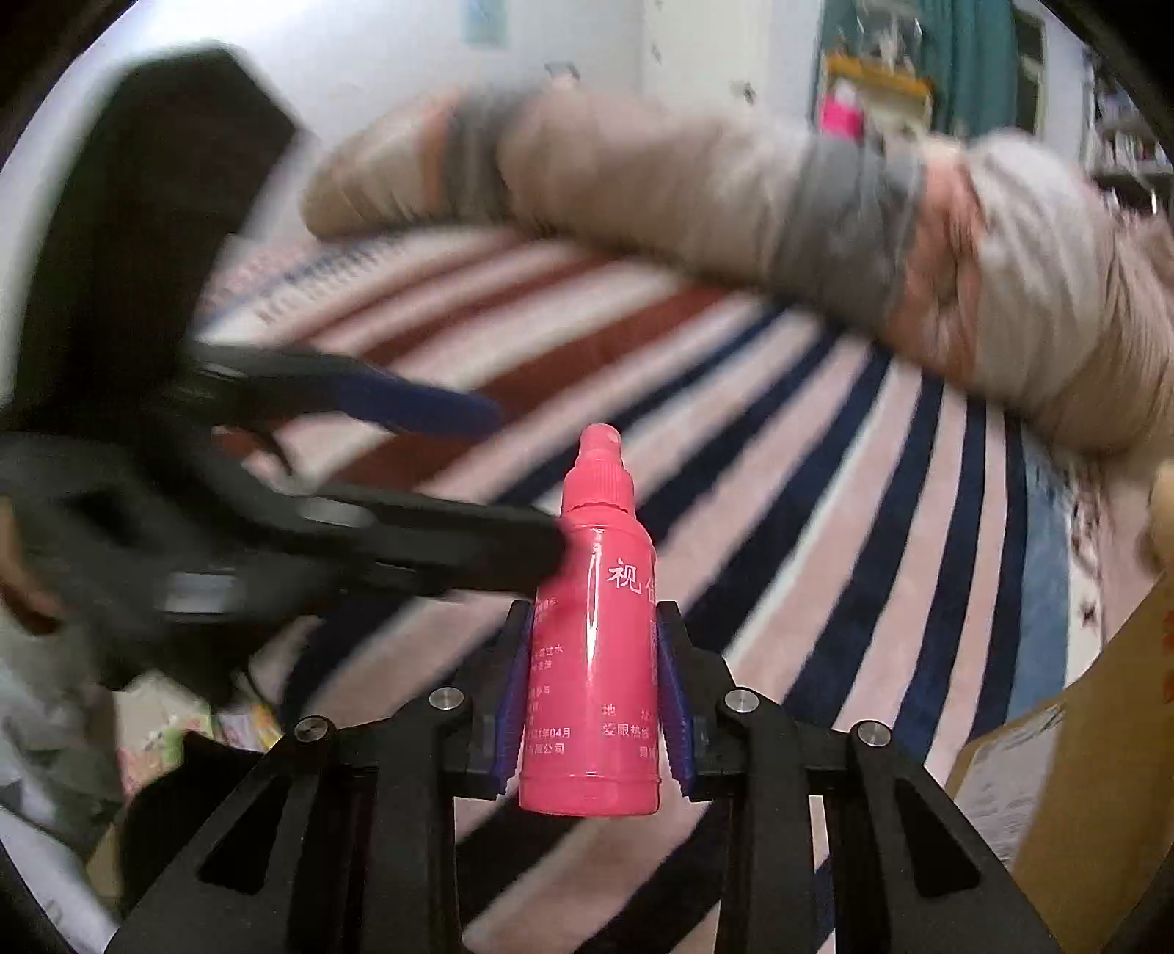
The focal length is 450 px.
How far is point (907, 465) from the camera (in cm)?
31.6
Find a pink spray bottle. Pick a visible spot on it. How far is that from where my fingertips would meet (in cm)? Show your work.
Where the fingertips would meet: at (589, 624), depth ≈ 12.9 cm
Pink spray bottle: at (596, 646), depth ≈ 9.4 cm
Forward = object depth - fingertip depth = 9.4 - 12.9 = -3.5 cm
Right of the fingertips ≈ 0.1 cm
Down from the fingertips ≈ -0.5 cm
Distance = √(forward² + right² + down²) = √((-3.5)² + 0.1² + (-0.5)²) = 3.5 cm
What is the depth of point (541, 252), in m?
0.568
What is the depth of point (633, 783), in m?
0.079
